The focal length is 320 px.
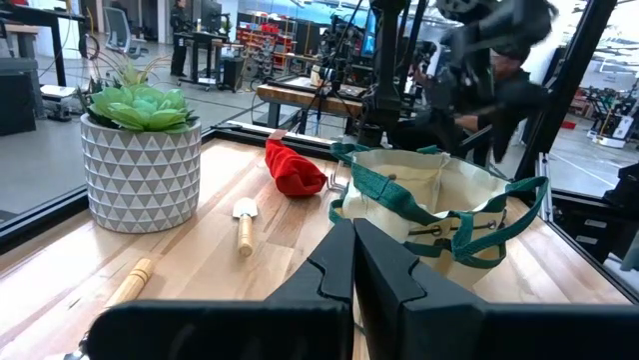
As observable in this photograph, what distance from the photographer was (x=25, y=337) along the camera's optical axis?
0.25 meters

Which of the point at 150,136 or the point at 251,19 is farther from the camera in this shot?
the point at 251,19

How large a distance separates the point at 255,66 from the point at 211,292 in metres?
4.42

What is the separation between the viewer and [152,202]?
0.38 metres

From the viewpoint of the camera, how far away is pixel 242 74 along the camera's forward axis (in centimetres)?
437.4

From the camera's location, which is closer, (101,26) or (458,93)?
(458,93)

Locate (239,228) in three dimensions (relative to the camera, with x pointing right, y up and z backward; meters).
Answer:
(-0.107, -0.059, -0.419)

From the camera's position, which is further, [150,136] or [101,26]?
[101,26]

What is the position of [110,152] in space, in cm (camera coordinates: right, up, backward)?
(-23.0, 3.3, -35.0)

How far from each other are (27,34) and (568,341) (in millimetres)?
4237

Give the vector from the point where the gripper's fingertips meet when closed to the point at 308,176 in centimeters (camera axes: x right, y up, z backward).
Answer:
(-3.3, 3.0, -44.0)

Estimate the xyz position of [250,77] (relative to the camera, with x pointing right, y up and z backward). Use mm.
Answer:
(-975, 1432, -4395)

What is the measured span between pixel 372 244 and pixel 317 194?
1.596ft

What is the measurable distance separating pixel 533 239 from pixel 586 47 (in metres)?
0.42

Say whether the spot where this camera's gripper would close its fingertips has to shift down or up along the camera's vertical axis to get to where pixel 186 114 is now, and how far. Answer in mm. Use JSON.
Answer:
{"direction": "up", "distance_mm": 99}

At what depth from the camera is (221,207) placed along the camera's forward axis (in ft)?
1.55

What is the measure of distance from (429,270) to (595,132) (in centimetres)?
504.8

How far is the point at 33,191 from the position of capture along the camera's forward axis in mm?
1977

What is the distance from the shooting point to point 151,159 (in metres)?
0.36

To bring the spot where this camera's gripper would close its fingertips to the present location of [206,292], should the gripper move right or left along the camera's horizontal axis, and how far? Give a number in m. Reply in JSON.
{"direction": "left", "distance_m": 0.125}

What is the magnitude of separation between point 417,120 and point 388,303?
531 millimetres

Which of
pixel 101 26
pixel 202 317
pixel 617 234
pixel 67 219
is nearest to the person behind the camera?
pixel 202 317

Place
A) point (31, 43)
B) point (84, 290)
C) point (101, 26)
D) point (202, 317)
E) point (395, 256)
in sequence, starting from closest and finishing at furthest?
point (202, 317)
point (395, 256)
point (84, 290)
point (31, 43)
point (101, 26)

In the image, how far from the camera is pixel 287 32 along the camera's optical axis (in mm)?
4030

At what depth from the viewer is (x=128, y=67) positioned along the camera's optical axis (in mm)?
398

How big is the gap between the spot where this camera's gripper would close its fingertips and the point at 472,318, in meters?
0.07

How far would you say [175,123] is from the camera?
371 millimetres
